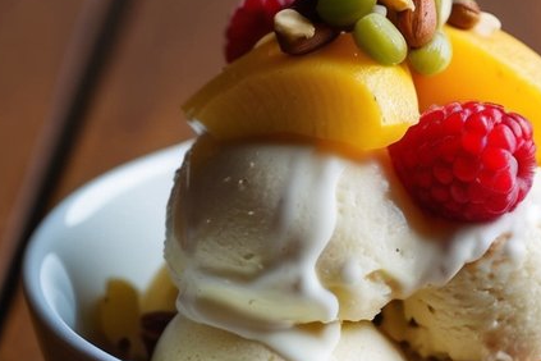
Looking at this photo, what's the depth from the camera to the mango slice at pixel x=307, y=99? 44.2 cm
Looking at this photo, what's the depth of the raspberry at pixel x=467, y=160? 43.4 cm
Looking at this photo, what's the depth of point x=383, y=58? 44.2 cm
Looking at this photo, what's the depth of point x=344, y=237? 44.0 cm
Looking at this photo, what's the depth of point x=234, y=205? 44.6 cm
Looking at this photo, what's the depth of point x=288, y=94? 44.4 cm
